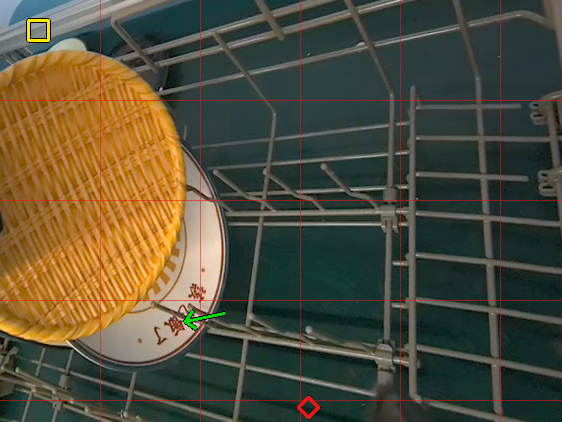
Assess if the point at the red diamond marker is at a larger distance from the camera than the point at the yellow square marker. no
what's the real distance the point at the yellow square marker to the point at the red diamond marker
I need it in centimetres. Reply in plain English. The distance is about 65.5 cm.
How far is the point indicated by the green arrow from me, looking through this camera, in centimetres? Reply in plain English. 41.6 cm from the camera.
